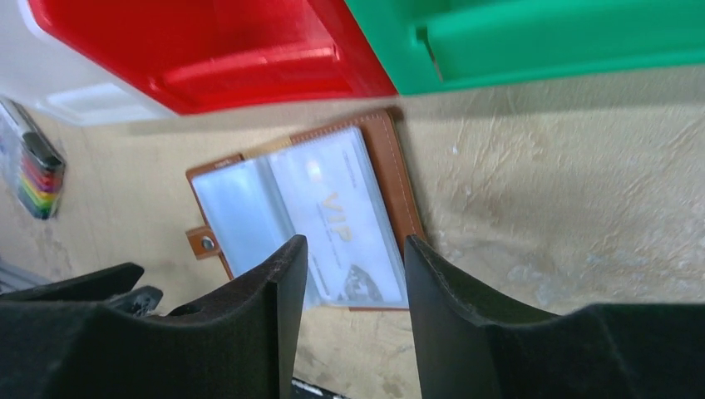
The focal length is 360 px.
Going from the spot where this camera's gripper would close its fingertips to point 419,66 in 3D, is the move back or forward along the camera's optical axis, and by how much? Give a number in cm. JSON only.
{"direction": "back", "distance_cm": 4.3}

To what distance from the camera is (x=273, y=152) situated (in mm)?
194

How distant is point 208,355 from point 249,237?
0.569 ft

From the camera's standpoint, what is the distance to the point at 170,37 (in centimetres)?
16.3

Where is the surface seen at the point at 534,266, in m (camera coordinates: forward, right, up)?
(0.155, 0.076, -0.026)

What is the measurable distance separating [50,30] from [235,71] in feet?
0.224

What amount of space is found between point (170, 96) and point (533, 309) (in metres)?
0.168

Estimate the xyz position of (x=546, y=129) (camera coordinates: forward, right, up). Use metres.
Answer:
(0.134, 0.070, 0.029)

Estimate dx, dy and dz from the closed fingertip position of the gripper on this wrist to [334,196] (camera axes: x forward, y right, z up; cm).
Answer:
(3.0, -1.1, 2.0)

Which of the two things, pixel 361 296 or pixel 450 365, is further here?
pixel 361 296

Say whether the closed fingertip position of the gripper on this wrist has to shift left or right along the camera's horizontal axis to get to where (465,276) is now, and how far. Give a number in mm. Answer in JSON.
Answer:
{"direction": "right", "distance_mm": 31}

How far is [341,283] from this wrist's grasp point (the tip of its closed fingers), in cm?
5.6

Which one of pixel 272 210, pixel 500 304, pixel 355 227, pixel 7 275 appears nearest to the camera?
pixel 500 304

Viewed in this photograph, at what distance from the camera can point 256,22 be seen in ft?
0.582

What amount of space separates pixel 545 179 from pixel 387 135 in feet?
0.219

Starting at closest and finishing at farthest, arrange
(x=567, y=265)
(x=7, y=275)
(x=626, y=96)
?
(x=626, y=96) → (x=567, y=265) → (x=7, y=275)

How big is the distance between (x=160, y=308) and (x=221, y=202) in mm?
186

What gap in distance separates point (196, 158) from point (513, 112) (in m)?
0.195

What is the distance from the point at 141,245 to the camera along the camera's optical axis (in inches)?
12.54

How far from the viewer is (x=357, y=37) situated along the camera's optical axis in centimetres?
10.2

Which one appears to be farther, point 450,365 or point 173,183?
point 173,183

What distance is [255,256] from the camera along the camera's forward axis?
22.6cm

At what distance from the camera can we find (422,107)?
15.4 cm

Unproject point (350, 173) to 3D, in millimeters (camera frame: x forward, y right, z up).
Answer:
(170, -4, 15)

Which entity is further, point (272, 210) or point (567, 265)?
point (272, 210)

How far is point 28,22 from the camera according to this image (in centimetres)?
13.6

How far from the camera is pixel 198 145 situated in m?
0.233
